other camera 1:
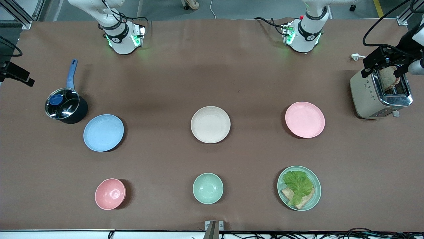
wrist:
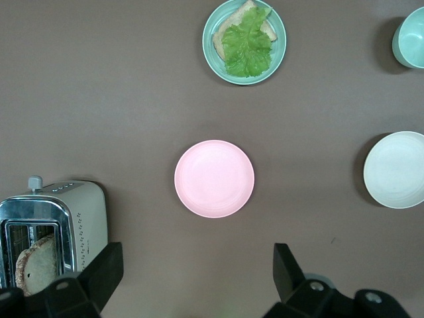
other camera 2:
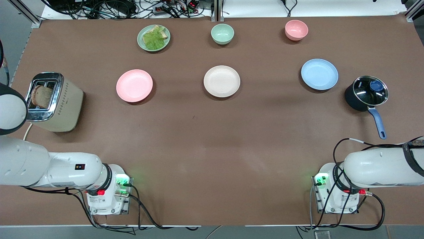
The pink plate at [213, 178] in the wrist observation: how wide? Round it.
Roughly 0.20 m.

